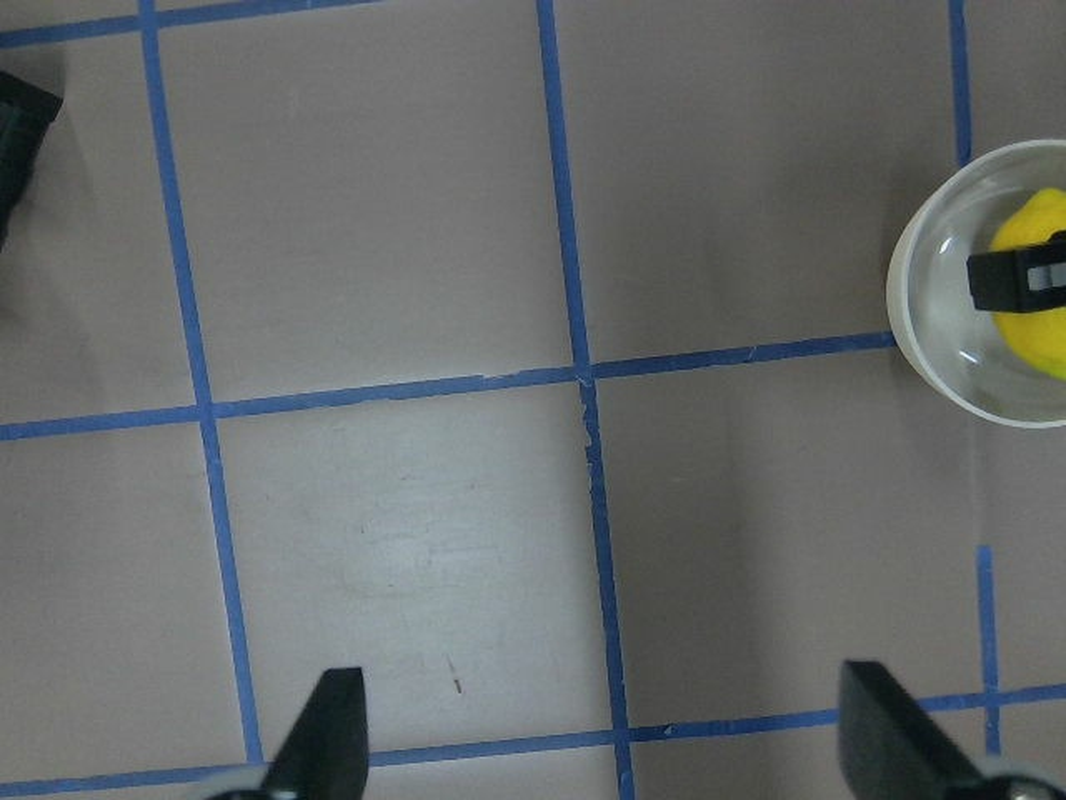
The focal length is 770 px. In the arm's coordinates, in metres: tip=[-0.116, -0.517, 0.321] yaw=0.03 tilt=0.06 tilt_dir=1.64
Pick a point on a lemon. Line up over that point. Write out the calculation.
Lemon: at (1035, 334)
Spot straight below the gripper: (562, 466)
Offset right in the image ≈ 0.260 m
Offset up in the image ≈ 0.077 m
Image right, in the arm's axes = (cos(yaw), sin(yaw)) = (cos(0.03), sin(0.03)) = (1.000, 0.030)
Image up, in the arm's axes = (-sin(yaw), cos(yaw)) = (-0.030, 1.000)
Move = offset right × image right + offset up × image up = 0.260 × (1.000, 0.030) + 0.077 × (-0.030, 1.000) = (0.258, 0.085) m
Target = tip + move = (-0.116, -0.517) + (0.258, 0.085) = (0.142, -0.432) m
Length of the move = √(0.258² + 0.085²) = 0.272 m
Lined up before moving (within 0.02 m)? 0.272 ≥ 0.02, so no
